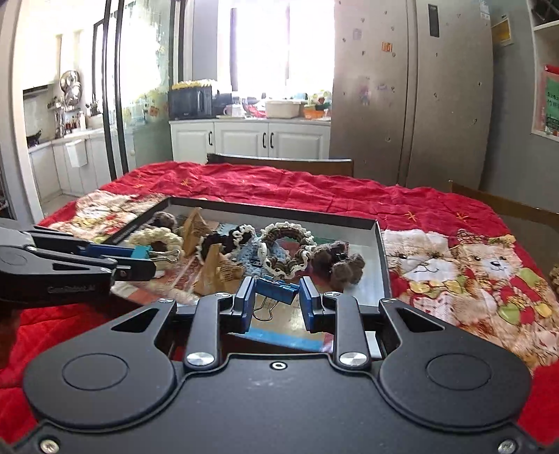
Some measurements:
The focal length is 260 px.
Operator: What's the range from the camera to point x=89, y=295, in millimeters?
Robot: 122 millimeters
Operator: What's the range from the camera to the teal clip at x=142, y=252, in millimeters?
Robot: 210 millimeters
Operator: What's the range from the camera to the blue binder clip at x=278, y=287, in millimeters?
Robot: 135 millimeters
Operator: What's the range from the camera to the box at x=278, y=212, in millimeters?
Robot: 358 millimeters
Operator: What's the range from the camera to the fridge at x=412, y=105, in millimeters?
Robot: 1116 millimeters
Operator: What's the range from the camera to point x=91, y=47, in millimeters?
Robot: 2359 millimeters
